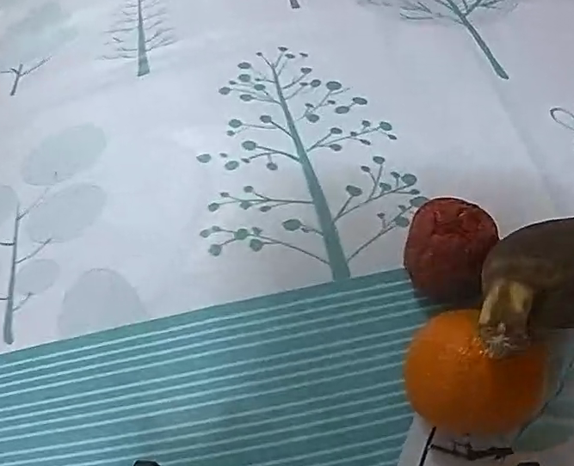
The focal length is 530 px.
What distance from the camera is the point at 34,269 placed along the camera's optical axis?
7.64 inches

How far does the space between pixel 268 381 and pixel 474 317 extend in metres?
0.07

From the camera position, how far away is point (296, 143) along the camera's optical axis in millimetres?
211

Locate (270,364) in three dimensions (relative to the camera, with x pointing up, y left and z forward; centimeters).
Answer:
(-4.1, 0.5, 16.3)

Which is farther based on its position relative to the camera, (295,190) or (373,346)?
(295,190)

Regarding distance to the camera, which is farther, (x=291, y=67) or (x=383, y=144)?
(x=291, y=67)

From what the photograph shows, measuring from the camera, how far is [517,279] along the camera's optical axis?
0.12 metres

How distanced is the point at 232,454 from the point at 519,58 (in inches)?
8.54

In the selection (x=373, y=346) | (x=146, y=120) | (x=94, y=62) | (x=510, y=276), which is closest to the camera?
(x=510, y=276)

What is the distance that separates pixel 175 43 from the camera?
0.26m

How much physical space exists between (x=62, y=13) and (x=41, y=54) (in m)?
0.04

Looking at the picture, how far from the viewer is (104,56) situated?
0.26 m

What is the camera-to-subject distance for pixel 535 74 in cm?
22.5

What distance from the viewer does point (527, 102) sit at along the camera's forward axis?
0.705 ft

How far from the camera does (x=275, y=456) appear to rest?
5.83 inches

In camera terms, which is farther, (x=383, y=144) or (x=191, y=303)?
(x=383, y=144)

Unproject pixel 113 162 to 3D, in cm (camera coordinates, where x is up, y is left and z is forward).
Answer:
(3.2, 7.4, 21.8)

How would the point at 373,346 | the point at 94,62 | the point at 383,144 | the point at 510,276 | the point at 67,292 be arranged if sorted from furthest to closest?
the point at 94,62 > the point at 383,144 > the point at 67,292 > the point at 373,346 > the point at 510,276

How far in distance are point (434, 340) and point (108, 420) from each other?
10.7 cm

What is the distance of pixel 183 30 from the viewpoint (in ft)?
0.86

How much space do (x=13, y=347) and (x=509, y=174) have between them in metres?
0.20

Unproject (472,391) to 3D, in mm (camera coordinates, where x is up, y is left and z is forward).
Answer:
(-38, -46, 120)

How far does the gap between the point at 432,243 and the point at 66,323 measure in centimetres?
12.9
